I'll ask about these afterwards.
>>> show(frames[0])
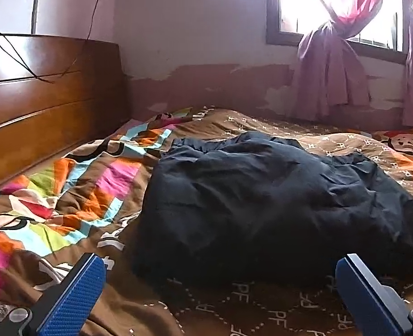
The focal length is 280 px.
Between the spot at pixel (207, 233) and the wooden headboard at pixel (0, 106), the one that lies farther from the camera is the wooden headboard at pixel (0, 106).
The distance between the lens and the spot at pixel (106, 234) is 520 mm.
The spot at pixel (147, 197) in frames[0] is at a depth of 449 mm.
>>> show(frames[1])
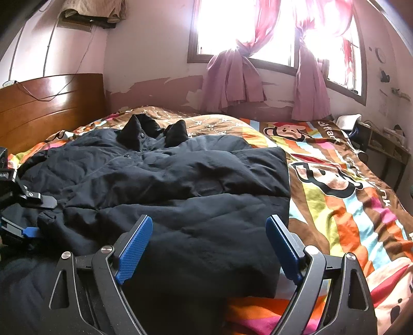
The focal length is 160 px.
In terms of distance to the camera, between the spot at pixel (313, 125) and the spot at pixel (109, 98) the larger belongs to the spot at pixel (109, 98).
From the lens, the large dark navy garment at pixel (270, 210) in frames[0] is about 398 mm away.
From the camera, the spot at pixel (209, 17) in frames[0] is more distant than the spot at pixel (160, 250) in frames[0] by 1106 mm.
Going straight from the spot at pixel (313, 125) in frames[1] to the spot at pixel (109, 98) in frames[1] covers 1908 mm.
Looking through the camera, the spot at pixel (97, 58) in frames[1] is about 996 mm away.
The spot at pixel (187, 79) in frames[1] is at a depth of 1150 mm.
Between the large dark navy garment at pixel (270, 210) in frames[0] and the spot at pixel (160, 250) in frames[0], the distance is 171 mm.
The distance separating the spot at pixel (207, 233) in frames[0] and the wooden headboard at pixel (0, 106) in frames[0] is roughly 806 mm.
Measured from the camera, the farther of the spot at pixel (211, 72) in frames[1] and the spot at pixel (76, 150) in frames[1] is the spot at pixel (211, 72) in frames[1].
